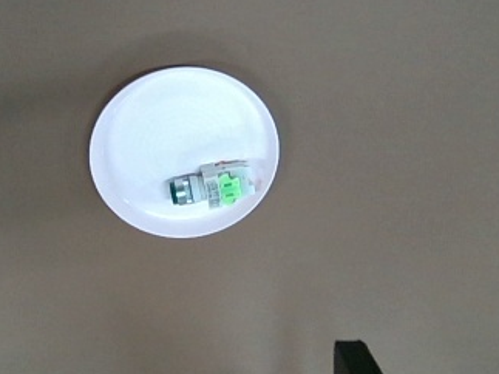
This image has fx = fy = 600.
**Question:** What's the camera depth reading for the white plate located at <183, 118>? Answer in mm. Roughly is fine.
**Answer:** 578

**Question:** Please work out how wide the white plate located at <183, 118> is. Answer in mm. Roughly is fine.
**Answer:** 185

